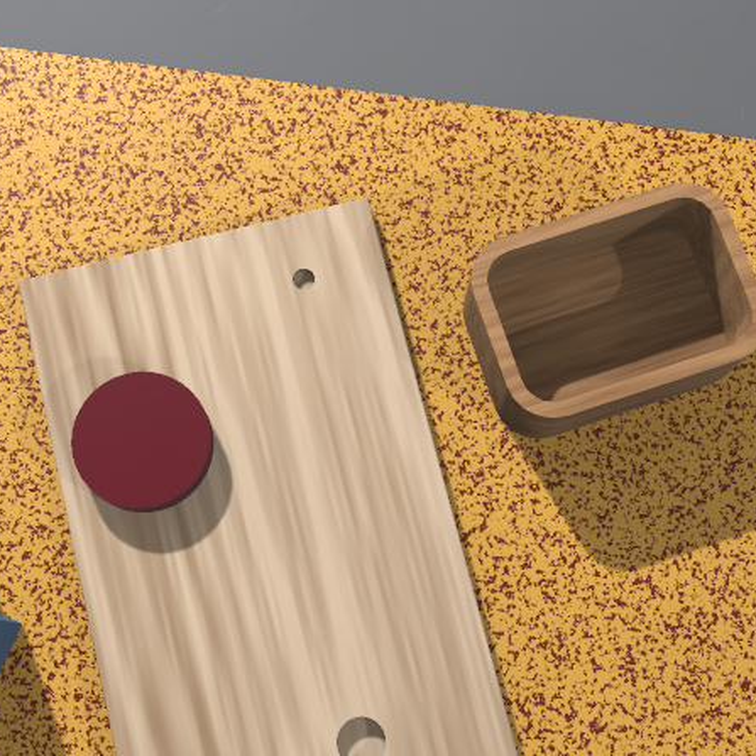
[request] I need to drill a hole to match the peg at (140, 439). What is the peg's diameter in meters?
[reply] 0.047
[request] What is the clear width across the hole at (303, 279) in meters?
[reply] 0.008
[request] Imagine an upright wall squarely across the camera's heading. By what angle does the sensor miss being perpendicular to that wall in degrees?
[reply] 12
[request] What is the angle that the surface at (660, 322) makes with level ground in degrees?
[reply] 0
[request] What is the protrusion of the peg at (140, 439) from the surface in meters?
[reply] 0.012
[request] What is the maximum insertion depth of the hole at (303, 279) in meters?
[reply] 0.004
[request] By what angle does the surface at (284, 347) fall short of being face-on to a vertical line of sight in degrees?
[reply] 0
